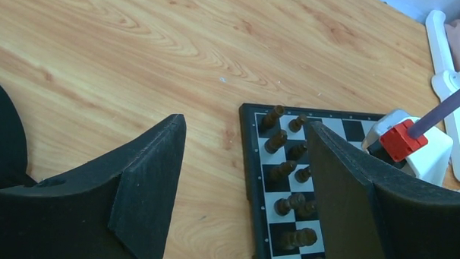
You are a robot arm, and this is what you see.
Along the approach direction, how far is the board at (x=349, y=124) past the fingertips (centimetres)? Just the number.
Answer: 16.8
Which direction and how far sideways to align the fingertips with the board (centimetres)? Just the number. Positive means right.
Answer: +13.7
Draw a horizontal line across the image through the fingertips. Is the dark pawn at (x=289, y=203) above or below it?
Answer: below
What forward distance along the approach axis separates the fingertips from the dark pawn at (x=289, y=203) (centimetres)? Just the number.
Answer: 3.9
